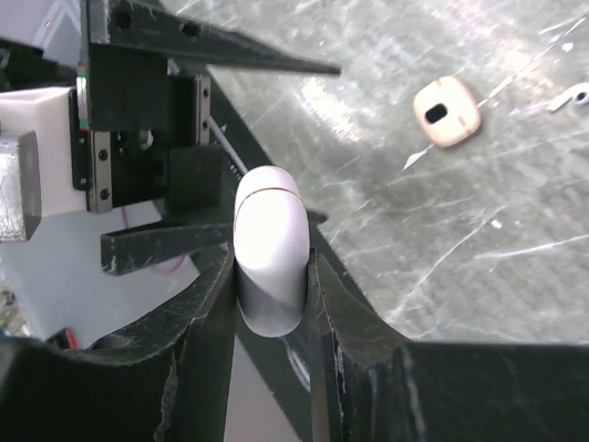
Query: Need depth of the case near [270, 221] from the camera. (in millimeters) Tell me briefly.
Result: I'd say 125 millimetres.
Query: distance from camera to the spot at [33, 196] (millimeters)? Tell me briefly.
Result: 181 millimetres.
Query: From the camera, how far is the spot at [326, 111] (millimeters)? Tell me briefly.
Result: Around 426 millimetres.
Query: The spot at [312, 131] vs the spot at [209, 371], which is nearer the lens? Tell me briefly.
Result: I'd say the spot at [209, 371].
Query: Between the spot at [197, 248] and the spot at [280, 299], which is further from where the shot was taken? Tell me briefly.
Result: It would be the spot at [197, 248].
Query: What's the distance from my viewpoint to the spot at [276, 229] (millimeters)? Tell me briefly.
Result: I'd estimate 124 millimetres.
